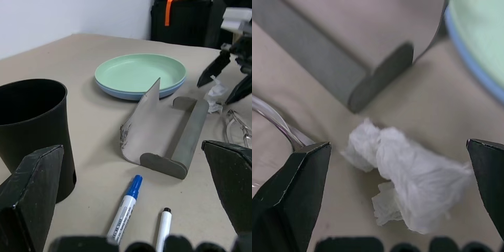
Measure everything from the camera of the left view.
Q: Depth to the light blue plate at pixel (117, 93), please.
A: 38.2 cm
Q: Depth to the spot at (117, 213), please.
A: 20.4 cm
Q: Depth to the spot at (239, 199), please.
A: 7.8 cm
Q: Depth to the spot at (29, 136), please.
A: 15.4 cm
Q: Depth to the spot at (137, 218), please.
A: 20.9 cm
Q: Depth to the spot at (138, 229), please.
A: 20.0 cm
